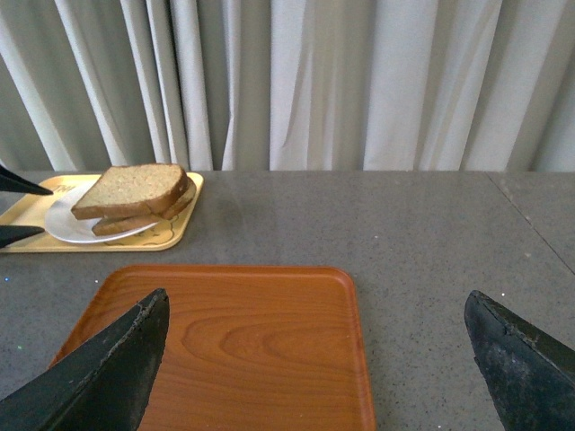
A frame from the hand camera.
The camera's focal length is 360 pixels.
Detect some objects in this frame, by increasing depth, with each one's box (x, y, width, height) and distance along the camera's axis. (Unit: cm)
brown wooden tray: [53, 265, 323, 166]; 36.7 cm
bread slice: [92, 179, 105, 57]; 48.7 cm
bread slice: [71, 163, 117, 57]; 50.1 cm
white plate: [45, 181, 112, 63]; 53.2 cm
yellow tray: [0, 172, 204, 81]; 60.1 cm
white curtain: [0, 0, 575, 171]; 62.3 cm

